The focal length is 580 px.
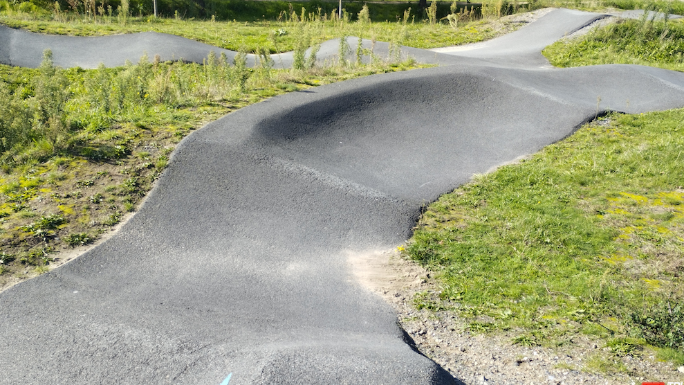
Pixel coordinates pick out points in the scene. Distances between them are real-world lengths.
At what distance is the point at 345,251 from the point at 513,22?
1740cm

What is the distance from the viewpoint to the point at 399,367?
4.23m

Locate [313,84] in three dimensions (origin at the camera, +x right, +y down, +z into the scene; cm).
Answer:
(-57, -216, 1158)

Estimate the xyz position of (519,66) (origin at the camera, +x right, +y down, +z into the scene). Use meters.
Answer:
(4.80, -3.40, 15.99)

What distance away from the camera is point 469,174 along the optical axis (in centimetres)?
891

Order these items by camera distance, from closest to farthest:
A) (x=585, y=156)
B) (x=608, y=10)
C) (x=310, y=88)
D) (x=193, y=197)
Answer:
1. (x=193, y=197)
2. (x=585, y=156)
3. (x=310, y=88)
4. (x=608, y=10)

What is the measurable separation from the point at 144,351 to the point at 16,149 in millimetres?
4861

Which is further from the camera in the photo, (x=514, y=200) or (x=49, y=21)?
(x=49, y=21)

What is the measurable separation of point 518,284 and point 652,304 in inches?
46.5

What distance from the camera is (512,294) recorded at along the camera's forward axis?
5764 millimetres

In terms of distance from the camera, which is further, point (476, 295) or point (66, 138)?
point (66, 138)

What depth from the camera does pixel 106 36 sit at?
1676 centimetres

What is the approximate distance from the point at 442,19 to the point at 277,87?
1457 centimetres

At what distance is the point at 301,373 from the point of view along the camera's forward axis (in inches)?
161

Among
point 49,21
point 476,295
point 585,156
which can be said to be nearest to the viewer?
point 476,295

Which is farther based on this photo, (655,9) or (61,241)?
(655,9)

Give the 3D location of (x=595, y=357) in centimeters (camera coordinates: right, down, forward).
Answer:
(205, 134, 481)

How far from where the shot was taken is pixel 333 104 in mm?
10277

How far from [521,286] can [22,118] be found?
6797mm

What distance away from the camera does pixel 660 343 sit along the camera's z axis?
4906mm

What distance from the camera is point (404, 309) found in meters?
5.62

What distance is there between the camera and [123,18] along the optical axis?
19599 millimetres

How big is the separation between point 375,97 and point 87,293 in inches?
272
